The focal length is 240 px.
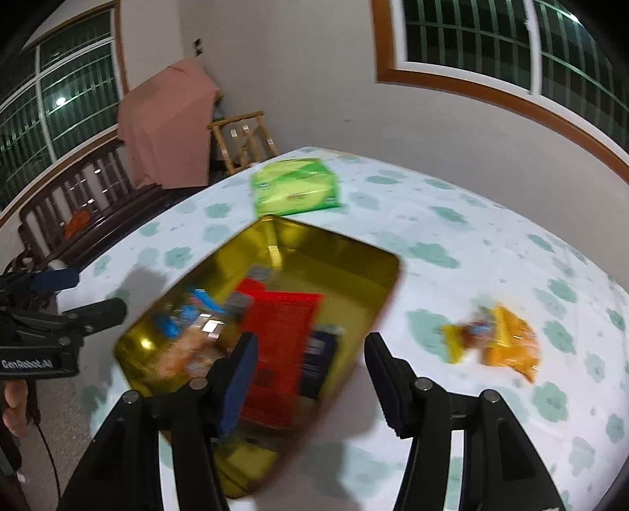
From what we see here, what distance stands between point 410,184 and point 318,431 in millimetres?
451

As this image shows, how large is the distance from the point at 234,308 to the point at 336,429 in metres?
0.13

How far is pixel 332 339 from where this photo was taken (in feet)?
0.63

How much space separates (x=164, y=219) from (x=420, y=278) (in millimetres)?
466

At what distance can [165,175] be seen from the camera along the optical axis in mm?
1673

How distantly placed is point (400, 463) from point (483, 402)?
0.12 m

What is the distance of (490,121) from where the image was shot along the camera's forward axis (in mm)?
709

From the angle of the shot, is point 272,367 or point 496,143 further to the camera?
point 496,143

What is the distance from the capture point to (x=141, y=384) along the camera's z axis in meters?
0.16

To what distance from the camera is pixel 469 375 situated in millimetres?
166

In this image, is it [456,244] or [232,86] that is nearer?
[456,244]

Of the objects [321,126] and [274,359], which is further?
[321,126]

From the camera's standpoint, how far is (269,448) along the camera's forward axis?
4.80 inches

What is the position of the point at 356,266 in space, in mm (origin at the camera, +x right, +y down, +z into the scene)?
(45, 11, 258)

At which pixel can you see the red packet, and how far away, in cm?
[283,339], 15.9 cm

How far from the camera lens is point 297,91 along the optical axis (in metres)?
1.29

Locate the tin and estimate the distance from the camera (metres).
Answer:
(335,236), 0.252 metres

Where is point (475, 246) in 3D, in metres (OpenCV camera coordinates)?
(0.234, -0.017, 0.296)

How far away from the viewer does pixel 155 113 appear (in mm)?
1395
